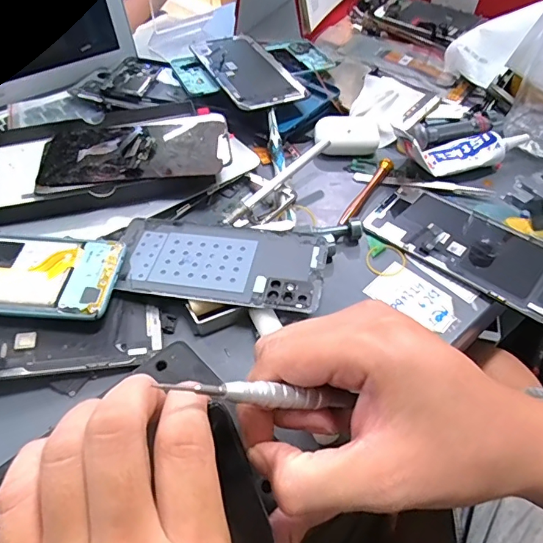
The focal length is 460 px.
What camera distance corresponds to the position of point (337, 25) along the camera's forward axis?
575 mm

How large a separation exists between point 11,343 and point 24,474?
0.13m

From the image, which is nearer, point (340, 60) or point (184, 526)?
point (184, 526)

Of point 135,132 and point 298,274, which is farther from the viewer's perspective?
point 135,132

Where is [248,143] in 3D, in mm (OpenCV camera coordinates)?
(-22, -123, 443)

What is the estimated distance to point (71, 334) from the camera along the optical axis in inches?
11.52

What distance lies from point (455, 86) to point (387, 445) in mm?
430

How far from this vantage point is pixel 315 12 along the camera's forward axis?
0.53 m

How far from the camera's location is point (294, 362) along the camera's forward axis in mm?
199

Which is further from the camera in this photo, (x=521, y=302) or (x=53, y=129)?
(x=53, y=129)

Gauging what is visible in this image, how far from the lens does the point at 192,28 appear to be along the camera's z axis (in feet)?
1.97

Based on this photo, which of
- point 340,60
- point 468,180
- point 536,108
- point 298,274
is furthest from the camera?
point 340,60

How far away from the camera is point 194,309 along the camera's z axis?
30.3 cm

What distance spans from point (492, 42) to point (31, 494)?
518 millimetres

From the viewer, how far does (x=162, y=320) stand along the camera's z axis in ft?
1.01

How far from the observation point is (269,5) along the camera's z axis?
0.61 metres

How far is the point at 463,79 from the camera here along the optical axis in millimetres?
479

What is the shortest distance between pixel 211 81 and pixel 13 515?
1.337 feet

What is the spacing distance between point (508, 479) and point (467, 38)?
1.424 feet

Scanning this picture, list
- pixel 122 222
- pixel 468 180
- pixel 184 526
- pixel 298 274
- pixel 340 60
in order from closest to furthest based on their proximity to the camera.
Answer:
pixel 184 526
pixel 298 274
pixel 122 222
pixel 468 180
pixel 340 60

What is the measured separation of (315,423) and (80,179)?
0.27 meters

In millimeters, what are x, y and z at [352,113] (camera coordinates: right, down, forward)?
(79, -155, 454)

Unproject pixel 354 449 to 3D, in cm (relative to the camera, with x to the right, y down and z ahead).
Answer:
(3.3, 7.0, 18.3)
